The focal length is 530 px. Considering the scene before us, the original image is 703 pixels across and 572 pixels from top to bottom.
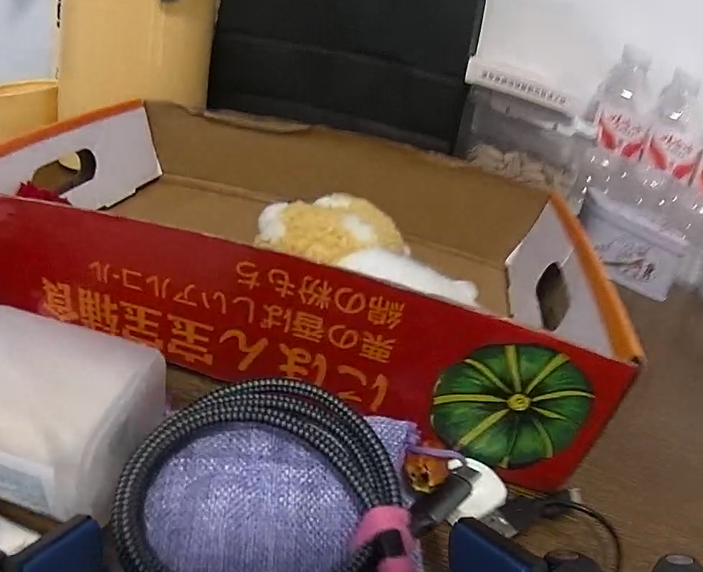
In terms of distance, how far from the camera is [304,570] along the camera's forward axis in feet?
0.454

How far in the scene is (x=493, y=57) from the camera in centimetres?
54.6

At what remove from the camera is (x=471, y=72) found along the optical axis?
411 millimetres

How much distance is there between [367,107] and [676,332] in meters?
0.345

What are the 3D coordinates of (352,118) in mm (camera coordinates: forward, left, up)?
(504, -4, 164)

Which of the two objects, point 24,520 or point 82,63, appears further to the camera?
point 82,63

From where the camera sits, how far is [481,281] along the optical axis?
37.2 centimetres

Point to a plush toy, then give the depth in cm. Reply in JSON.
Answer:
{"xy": [334, 228], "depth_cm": 23.9}

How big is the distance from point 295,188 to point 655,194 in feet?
1.236

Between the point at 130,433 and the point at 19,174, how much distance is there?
0.210 m

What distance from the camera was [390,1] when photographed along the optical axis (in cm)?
44.9

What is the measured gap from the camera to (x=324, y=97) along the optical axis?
504 millimetres

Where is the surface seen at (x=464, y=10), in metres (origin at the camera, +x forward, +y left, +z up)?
(0.425, -0.106, 0.249)

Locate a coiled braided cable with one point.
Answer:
[276, 509]

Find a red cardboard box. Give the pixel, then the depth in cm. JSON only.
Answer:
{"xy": [276, 336], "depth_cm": 19.4}

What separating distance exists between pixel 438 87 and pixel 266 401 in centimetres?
38.3

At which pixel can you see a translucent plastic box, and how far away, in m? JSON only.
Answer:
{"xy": [26, 400], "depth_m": 0.136}

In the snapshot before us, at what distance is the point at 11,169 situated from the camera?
26.2cm

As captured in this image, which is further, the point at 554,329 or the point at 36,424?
the point at 554,329

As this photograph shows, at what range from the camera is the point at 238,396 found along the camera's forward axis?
0.173 m

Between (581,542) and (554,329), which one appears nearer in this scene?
(581,542)
